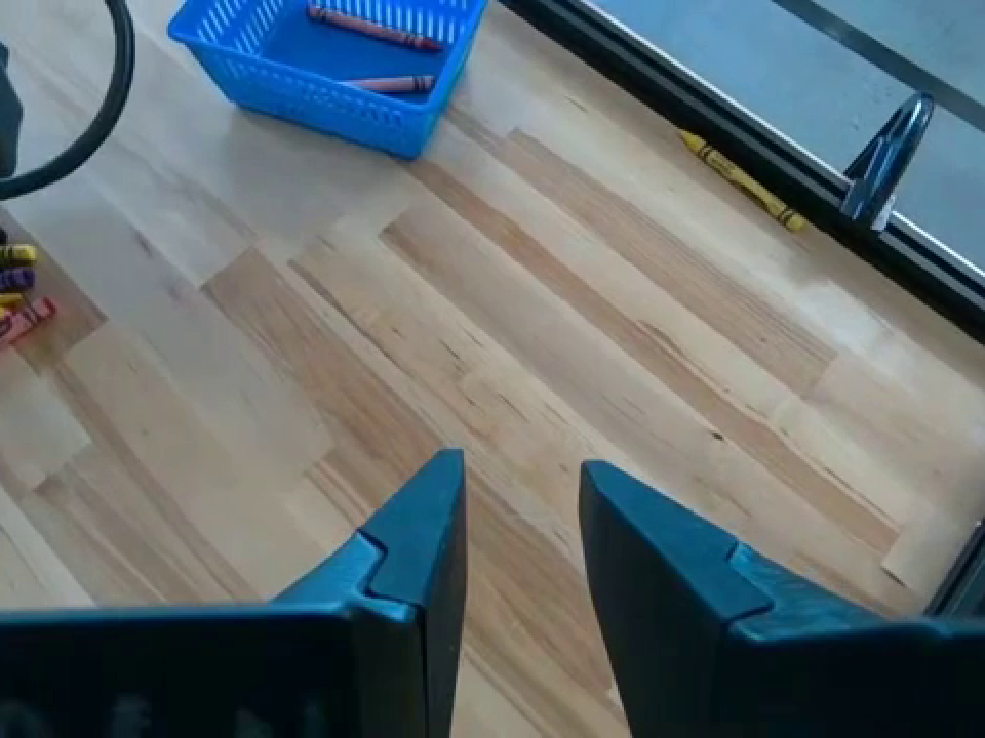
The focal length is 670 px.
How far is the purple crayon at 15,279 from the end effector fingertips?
14.2 inches
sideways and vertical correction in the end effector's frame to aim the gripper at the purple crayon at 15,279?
left 10.1 inches, then down 0.9 inches
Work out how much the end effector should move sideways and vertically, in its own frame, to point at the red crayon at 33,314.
left 9.6 inches, then down 1.6 inches
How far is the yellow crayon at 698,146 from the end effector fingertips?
13.8 inches
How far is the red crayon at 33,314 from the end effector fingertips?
13.5 inches
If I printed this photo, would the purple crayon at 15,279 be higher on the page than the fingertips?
yes
